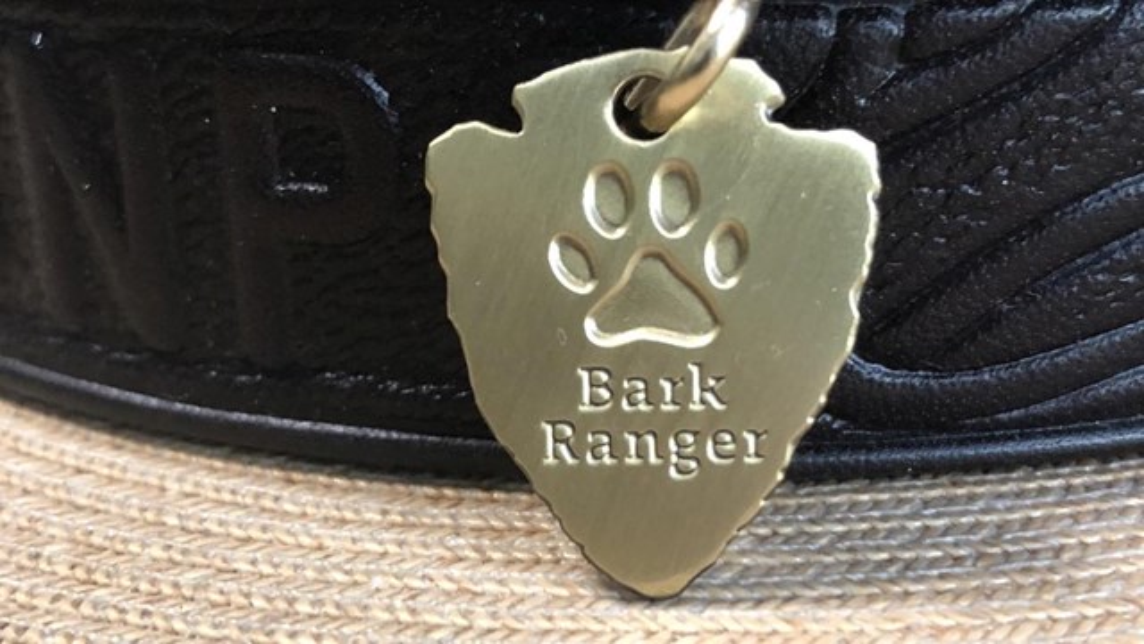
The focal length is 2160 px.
The estimated width of the brass arrowhead-shaped tag at (653, 303) is 1.1 inches.
In this image, the depth of the brass arrowhead-shaped tag at (653, 303) is roughly 5.9 inches.
